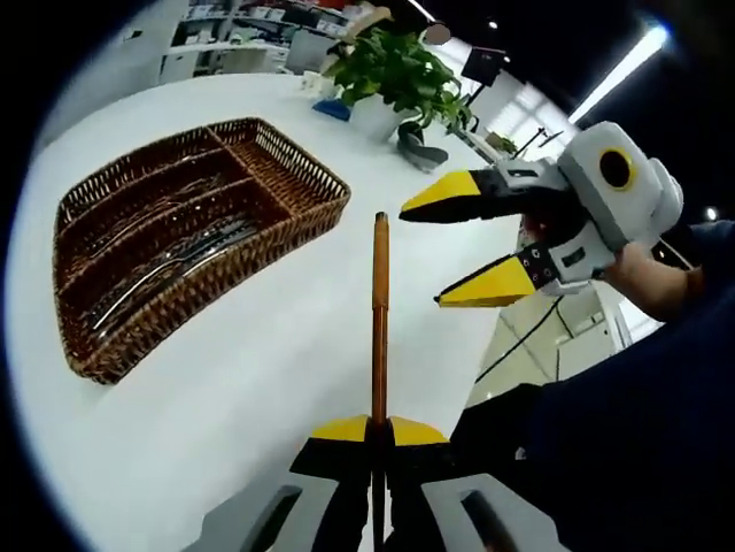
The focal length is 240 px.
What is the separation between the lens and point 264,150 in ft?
1.022

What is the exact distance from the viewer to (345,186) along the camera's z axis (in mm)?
282

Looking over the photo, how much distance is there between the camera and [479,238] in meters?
0.531

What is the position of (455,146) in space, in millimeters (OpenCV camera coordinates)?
(390, -778, 1056)

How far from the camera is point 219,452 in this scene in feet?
0.421

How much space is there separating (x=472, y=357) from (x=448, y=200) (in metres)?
0.254

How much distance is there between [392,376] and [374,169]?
40.5 cm

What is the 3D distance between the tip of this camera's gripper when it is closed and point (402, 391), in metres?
0.127

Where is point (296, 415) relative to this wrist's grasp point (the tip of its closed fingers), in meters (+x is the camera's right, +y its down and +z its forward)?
(-0.068, 0.051, 0.054)

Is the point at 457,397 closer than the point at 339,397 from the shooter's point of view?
No

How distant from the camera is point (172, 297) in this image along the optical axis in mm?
132

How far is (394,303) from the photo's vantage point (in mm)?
296

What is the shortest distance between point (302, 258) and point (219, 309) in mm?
110

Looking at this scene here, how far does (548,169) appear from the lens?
0.409ft

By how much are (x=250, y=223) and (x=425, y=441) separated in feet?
0.885

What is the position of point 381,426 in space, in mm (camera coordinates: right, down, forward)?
(0, 57, 96)

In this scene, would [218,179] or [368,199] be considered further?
[368,199]

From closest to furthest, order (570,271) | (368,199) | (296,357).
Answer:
(570,271), (296,357), (368,199)

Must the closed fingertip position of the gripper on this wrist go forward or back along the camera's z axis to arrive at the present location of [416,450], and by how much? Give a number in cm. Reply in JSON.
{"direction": "back", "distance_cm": 5.4}

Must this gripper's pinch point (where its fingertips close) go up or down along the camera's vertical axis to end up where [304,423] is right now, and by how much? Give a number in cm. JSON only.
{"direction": "down", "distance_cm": 5.8}

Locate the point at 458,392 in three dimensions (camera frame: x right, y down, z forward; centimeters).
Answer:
(9.7, 12.0, 27.3)

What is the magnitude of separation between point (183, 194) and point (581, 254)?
1.288 ft

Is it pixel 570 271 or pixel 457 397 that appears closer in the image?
pixel 570 271

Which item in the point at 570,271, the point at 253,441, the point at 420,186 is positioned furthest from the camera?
the point at 420,186

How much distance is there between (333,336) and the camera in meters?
0.234

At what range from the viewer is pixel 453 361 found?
29.4 cm

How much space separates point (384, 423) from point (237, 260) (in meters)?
0.177
